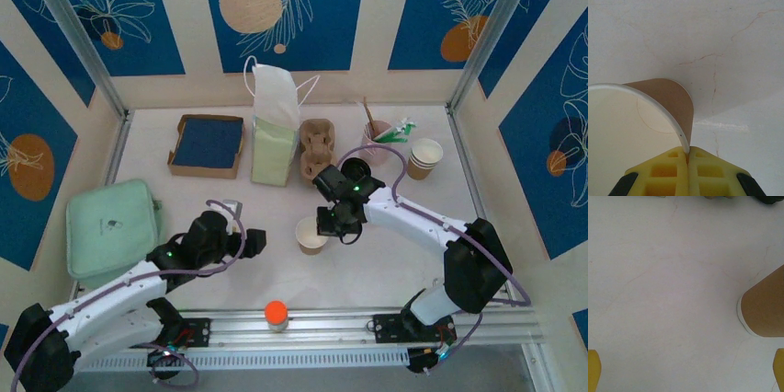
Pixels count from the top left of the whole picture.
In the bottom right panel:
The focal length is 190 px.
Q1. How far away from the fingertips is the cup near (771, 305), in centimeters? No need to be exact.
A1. 13 centimeters

